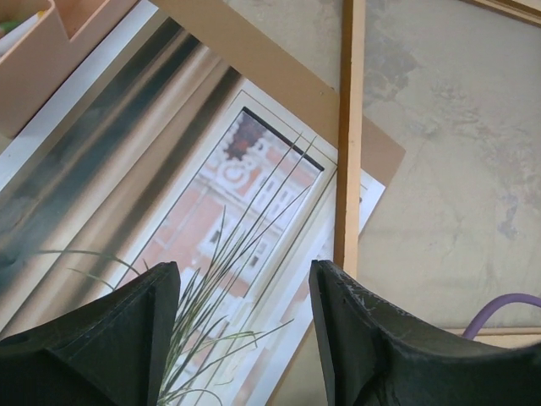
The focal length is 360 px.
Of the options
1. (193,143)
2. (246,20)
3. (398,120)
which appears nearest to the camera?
(193,143)

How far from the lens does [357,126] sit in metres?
0.363

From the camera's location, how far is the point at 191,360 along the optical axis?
30.8cm

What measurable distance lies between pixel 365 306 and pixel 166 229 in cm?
24.8

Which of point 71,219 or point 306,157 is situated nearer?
point 71,219

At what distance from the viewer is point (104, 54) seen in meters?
0.310

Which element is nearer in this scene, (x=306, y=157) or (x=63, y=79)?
(x=63, y=79)

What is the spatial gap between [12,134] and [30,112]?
0.022m

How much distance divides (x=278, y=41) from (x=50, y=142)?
233 millimetres

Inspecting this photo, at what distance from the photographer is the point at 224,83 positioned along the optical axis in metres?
0.342

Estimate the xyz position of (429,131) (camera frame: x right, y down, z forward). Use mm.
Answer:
(184, -82, 421)

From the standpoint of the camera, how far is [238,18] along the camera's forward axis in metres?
0.356

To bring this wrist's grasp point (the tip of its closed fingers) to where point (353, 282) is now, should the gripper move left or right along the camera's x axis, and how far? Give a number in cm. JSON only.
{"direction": "right", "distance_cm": 3.6}

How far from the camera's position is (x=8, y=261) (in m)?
0.273

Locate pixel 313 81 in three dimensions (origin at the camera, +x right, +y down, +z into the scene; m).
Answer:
(0.043, -0.124, 0.373)

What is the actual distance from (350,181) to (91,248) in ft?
0.786

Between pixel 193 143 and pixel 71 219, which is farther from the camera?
pixel 193 143

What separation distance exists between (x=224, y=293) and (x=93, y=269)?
0.111 m

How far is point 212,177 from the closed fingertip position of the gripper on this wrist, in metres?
0.194

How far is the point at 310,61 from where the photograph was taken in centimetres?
37.8

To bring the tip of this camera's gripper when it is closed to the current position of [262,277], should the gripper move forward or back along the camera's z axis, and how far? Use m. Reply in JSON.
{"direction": "forward", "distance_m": 0.189}

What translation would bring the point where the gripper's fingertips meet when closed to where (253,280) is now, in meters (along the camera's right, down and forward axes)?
(-0.006, 0.045, 0.185)

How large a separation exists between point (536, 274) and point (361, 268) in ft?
0.832

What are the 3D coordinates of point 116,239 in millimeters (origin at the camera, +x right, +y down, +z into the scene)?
(-129, 31, 299)

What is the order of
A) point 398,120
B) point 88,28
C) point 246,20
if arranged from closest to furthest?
1. point 88,28
2. point 246,20
3. point 398,120

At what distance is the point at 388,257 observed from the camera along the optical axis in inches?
15.22

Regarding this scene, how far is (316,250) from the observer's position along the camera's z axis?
0.356 m
